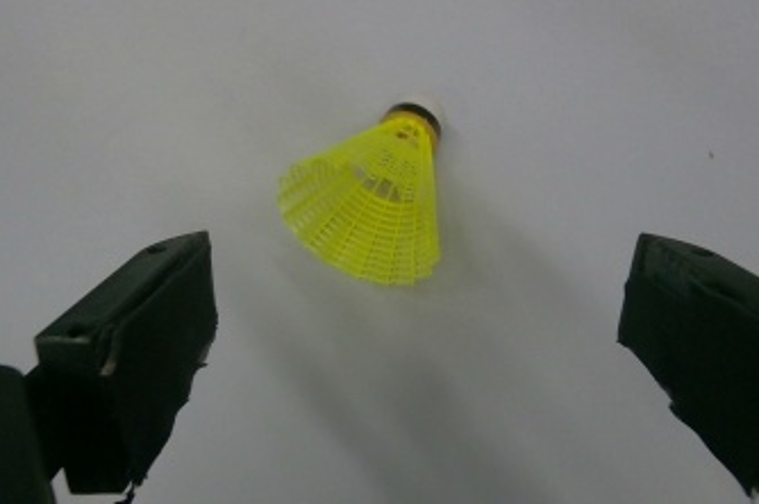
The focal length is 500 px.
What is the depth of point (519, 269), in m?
0.209
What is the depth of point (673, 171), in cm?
22.8
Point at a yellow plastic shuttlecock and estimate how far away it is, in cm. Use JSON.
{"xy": [355, 198], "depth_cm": 21.2}
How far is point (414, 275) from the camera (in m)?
0.205
